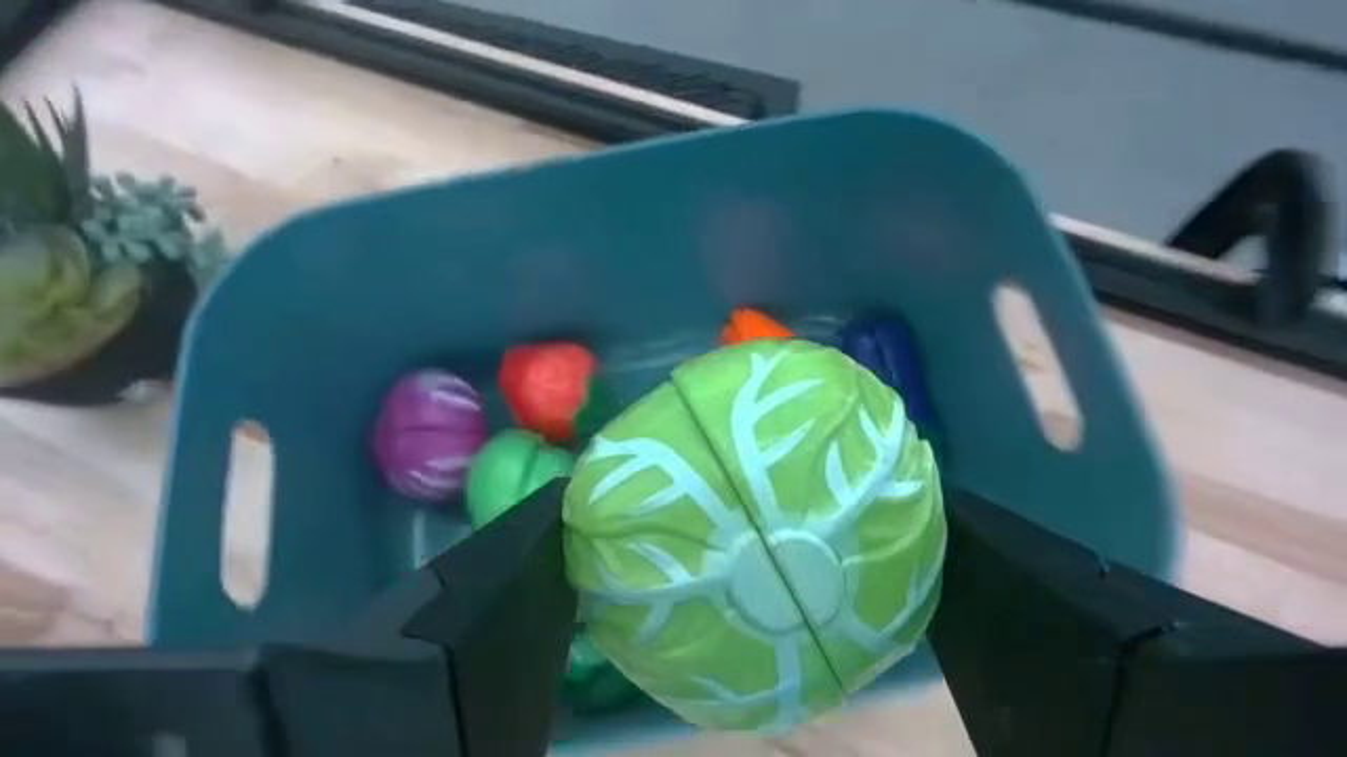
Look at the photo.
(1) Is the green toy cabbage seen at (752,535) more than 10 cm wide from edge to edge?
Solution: no
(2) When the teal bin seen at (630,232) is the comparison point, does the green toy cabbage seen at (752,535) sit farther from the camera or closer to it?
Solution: closer
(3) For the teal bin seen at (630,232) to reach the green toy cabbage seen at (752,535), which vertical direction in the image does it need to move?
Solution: down
